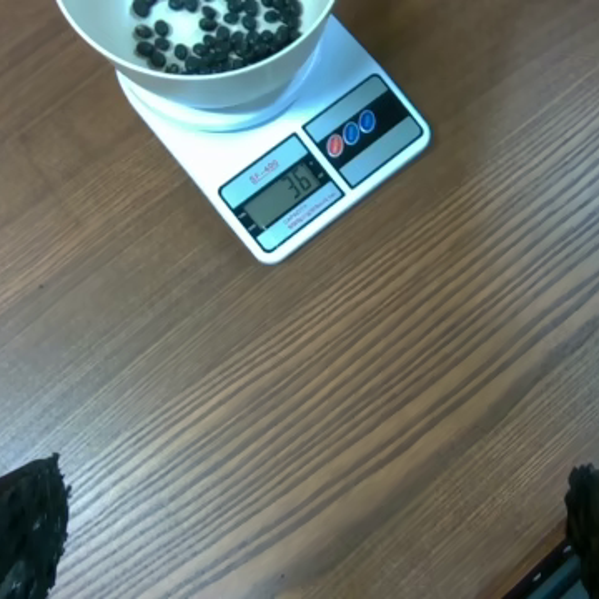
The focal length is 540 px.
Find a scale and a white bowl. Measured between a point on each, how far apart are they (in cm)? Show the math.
Scale: pixel (285, 160), depth ~ 36.3 cm
White bowl: pixel (230, 84), depth ~ 29.3 cm
Gap in the image plane ~ 3.4 cm
Depth gap = 36.3 - 29.3 = 7.0 cm
Total distance = sqrt(gap in the image plane**2 + depth gap**2) = sqrt(3.4**2 + 7.0**2) = 7.8 cm
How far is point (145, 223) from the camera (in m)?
0.375
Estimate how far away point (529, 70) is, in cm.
40.4
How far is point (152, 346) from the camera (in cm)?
36.2
